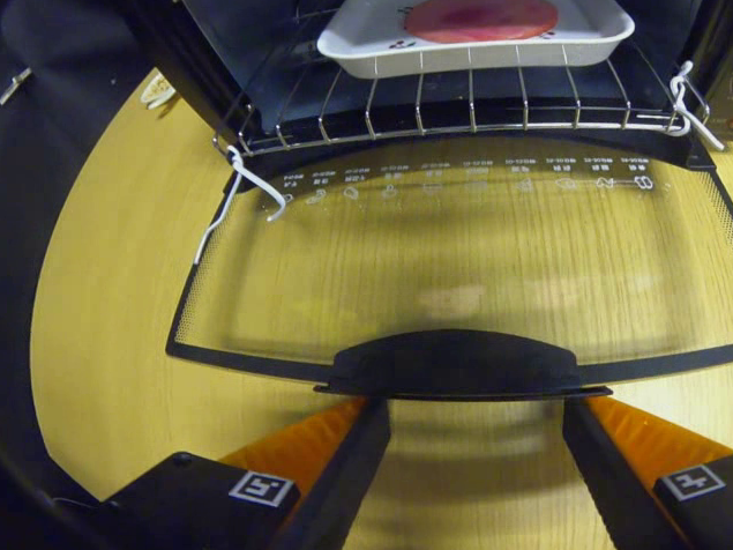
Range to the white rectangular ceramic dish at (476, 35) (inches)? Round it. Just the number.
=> 5
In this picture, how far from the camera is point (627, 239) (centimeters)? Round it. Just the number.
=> 15
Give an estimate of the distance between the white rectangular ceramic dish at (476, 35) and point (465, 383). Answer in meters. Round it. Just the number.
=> 0.17
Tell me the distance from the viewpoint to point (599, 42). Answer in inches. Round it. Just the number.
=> 4
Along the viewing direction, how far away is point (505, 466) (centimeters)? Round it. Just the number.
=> 14
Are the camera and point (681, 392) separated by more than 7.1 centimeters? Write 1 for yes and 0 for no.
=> 1
